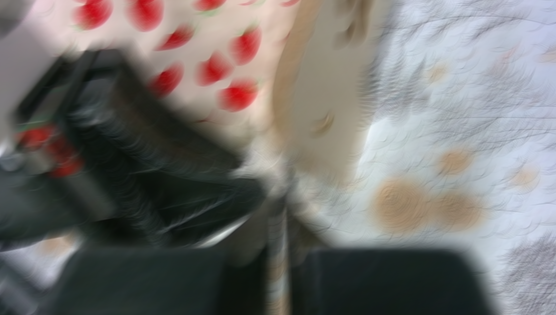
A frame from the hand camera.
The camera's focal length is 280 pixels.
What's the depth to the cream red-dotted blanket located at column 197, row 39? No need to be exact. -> 0.17m
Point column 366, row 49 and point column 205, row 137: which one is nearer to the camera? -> point column 205, row 137
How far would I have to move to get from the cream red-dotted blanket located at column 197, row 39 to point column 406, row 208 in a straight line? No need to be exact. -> 0.20m
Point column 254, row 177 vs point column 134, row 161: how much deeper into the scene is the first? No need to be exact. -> 0.04m
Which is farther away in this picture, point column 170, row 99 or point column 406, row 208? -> point column 406, row 208
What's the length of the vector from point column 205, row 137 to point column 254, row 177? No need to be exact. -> 0.03m
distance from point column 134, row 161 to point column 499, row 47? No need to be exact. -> 0.28m
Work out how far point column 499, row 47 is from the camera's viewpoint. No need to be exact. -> 0.23m
